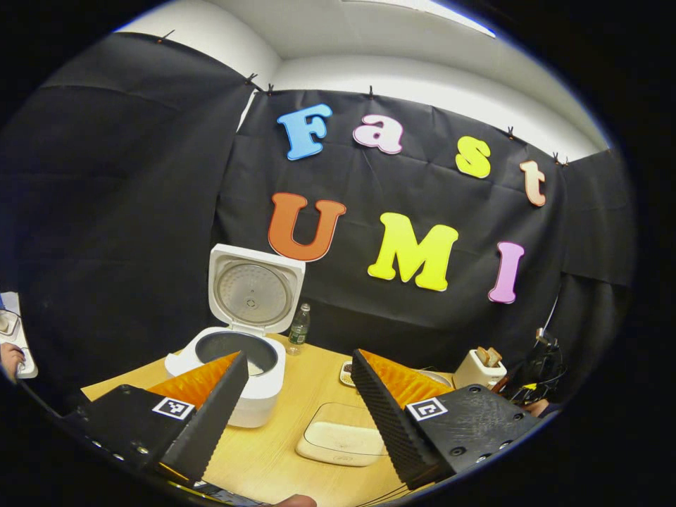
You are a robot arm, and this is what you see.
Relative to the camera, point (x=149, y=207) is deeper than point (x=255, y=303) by 0.094m.
